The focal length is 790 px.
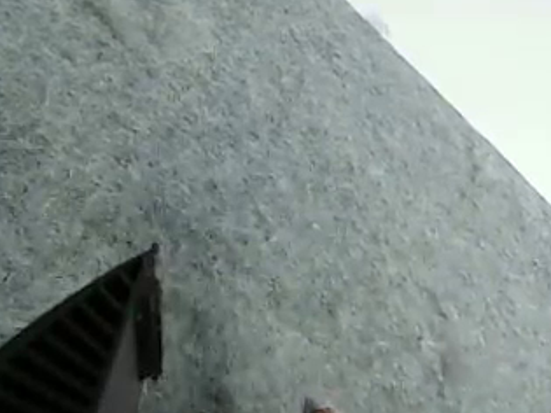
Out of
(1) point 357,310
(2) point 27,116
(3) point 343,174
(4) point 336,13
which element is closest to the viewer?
(2) point 27,116

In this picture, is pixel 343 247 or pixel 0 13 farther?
pixel 343 247

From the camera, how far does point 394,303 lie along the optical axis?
1.110ft

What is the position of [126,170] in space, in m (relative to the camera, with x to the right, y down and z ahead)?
(-0.051, -0.012, 0.270)

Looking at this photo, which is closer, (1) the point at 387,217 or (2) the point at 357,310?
(2) the point at 357,310

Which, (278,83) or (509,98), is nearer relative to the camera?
(278,83)

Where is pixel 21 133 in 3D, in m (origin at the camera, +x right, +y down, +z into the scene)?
(-0.081, -0.023, 0.246)

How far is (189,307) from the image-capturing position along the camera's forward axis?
26.0 centimetres

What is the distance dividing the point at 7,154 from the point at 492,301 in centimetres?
25.0

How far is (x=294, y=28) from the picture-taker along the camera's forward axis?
0.40 metres

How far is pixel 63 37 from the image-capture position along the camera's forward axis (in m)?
0.28

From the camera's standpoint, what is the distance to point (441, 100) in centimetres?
46.9

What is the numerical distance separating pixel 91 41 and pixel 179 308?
10.8 cm

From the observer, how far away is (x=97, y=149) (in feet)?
0.87

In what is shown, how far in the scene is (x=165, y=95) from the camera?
0.30 m

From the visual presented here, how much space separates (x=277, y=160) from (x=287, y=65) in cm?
6.5

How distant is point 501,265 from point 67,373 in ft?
1.14

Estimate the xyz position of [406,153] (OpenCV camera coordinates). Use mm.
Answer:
(67, -28, 411)

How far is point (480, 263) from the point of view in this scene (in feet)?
1.33

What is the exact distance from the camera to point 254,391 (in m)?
0.26

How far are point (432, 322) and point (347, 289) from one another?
2.03 inches

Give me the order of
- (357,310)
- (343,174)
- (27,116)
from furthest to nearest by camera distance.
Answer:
(343,174), (357,310), (27,116)
